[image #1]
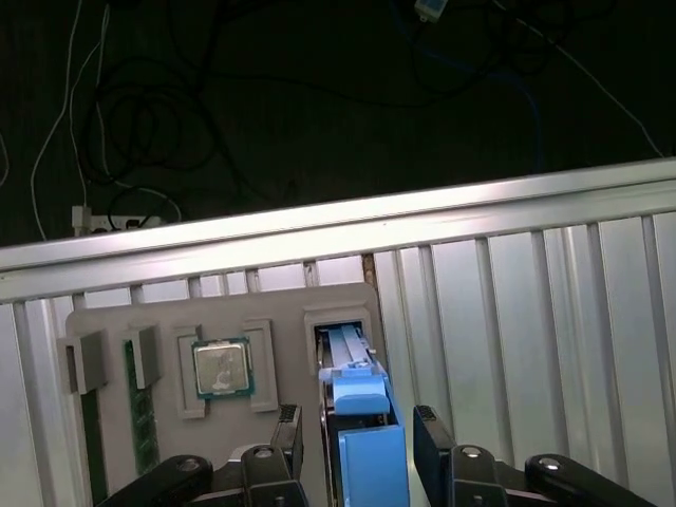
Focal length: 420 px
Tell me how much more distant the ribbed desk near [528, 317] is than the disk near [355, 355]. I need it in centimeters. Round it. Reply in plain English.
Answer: The range offset of the ribbed desk near [528, 317] beyond the disk near [355, 355] is 11 cm.
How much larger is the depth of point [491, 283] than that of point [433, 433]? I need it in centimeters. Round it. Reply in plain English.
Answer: How much farther point [491, 283] is than point [433, 433] from the camera: 17 cm.
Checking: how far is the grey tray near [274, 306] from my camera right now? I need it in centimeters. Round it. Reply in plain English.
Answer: Judging by eye, the grey tray near [274, 306] is 28 cm from the camera.
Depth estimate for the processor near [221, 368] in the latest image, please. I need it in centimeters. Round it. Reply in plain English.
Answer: Relative to the camera, the processor near [221, 368] in the latest image sits at a depth of 26 cm.
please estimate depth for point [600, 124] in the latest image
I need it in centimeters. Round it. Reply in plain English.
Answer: Judging by eye, point [600, 124] in the latest image is 113 cm from the camera.
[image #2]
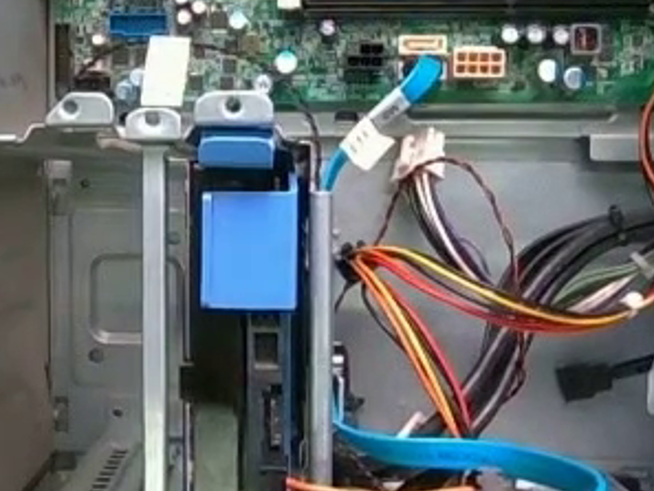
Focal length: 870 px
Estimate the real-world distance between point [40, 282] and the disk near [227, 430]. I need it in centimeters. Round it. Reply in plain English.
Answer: From point [40, 282] to the disk near [227, 430] it is 16 cm.
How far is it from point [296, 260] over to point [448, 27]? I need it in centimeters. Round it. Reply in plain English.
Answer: A string stretched from point [296, 260] to point [448, 27] would measure 17 cm.
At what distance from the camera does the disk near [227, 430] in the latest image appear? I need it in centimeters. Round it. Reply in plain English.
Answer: The disk near [227, 430] in the latest image sits 20 cm from the camera.
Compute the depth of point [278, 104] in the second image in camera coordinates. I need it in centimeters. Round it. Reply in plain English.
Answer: Point [278, 104] in the second image sits 34 cm from the camera.
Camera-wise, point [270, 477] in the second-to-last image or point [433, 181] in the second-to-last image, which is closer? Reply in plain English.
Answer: Looking at point [270, 477] in the second-to-last image and point [433, 181] in the second-to-last image, the camera sits closer to point [270, 477] in the second-to-last image.
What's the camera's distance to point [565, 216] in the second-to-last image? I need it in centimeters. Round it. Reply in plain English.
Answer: The depth of point [565, 216] in the second-to-last image is 29 cm.
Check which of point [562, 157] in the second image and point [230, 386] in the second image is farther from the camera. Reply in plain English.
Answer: As for point [562, 157] in the second image and point [230, 386] in the second image, the farther away is point [562, 157] in the second image.
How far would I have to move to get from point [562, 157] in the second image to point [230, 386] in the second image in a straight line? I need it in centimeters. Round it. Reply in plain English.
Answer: Taking depth into account, point [562, 157] in the second image and point [230, 386] in the second image are 20 cm apart.
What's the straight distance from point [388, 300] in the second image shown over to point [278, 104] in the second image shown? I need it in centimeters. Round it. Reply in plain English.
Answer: Point [388, 300] in the second image shown and point [278, 104] in the second image shown are 9 cm apart.
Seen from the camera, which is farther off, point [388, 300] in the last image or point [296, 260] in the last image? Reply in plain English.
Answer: Of the pair point [388, 300] in the last image and point [296, 260] in the last image, the one farther out is point [388, 300] in the last image.
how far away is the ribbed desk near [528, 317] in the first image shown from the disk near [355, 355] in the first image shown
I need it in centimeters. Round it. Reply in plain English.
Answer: The distance separating the disk near [355, 355] in the first image shown and the ribbed desk near [528, 317] in the first image shown is roughly 17 cm.
